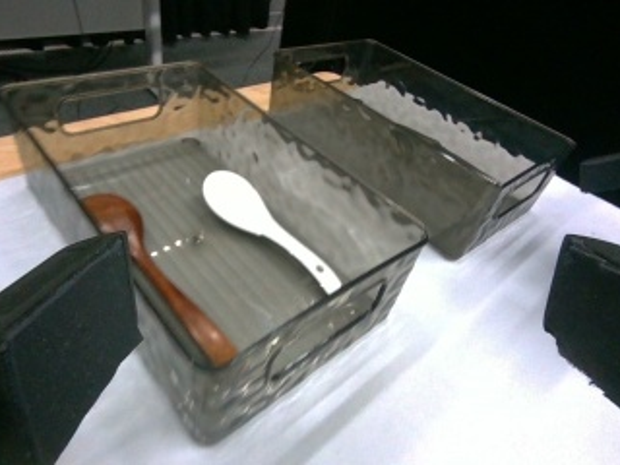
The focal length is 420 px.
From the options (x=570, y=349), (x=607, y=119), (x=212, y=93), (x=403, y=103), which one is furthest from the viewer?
(x=607, y=119)

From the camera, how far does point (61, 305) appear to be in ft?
0.218

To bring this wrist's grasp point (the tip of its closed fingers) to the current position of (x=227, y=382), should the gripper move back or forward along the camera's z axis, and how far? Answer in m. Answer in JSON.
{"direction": "forward", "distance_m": 0.055}

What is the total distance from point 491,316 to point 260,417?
18.6cm

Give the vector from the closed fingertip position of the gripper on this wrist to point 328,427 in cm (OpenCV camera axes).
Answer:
(0.3, 9.8, 11.3)

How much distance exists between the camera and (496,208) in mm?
326

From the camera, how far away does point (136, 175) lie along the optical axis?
1.150 ft

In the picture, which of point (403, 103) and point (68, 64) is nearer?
point (403, 103)

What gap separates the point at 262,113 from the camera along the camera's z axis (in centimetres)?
31.7

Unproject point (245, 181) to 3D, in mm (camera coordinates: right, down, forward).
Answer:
(-52, -41, 338)

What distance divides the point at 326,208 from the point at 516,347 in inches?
6.47

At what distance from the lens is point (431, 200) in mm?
340

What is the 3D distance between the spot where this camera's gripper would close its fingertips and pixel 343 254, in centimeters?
19.3

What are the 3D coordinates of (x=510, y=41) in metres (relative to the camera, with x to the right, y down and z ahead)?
(0.490, -0.467, 1.034)

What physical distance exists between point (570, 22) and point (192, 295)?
1.050m

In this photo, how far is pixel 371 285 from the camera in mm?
221

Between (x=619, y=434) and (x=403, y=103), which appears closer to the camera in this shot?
(x=619, y=434)

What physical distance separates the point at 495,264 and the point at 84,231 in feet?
1.014

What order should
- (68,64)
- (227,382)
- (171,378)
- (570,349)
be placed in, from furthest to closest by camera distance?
(68,64) > (171,378) > (227,382) > (570,349)

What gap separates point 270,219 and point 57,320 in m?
0.255

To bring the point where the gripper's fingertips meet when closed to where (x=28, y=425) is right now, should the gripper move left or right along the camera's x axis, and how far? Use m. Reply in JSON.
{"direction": "left", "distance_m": 0.048}

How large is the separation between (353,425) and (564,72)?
103.5cm

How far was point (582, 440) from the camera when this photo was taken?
251mm

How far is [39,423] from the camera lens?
0.062m

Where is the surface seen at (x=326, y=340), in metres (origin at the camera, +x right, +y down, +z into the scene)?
(0.009, 0.058, 0.228)

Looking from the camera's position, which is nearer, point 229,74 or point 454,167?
point 454,167

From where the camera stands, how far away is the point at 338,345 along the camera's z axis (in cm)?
24.8
